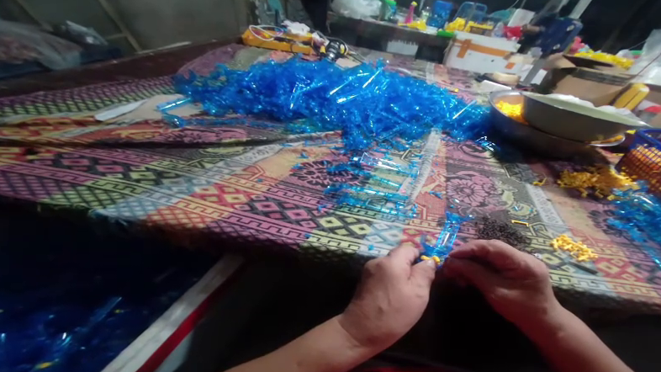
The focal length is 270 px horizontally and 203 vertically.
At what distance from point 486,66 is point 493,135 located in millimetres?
1927

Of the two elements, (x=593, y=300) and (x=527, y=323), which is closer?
(x=527, y=323)

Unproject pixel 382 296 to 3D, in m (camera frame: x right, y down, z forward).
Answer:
(0.042, 0.118, 0.205)

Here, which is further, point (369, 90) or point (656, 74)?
point (656, 74)

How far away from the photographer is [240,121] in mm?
614

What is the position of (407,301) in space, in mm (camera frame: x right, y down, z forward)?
(62, 124, 201)

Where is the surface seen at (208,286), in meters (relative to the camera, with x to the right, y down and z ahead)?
(-0.171, 0.196, 0.426)

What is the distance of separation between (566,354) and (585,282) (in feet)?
0.63

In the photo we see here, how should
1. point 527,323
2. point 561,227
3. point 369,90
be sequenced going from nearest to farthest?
1. point 527,323
2. point 561,227
3. point 369,90

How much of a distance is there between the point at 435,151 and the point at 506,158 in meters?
0.18

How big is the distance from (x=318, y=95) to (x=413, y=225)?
1.531ft

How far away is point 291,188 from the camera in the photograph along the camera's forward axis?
43.8 centimetres

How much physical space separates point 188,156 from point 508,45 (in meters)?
2.72

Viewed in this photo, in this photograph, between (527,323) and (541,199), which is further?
(541,199)

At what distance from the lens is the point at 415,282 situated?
0.713ft

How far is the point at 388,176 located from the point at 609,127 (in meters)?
0.47

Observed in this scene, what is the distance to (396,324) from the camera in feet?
0.64

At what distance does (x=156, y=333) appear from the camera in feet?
1.23

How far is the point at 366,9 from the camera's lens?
2477 millimetres

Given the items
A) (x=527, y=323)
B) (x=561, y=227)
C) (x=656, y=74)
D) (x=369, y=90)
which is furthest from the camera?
(x=656, y=74)

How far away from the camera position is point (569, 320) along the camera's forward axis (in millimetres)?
189

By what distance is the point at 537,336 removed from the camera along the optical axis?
18.8cm

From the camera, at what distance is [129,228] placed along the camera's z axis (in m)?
0.38
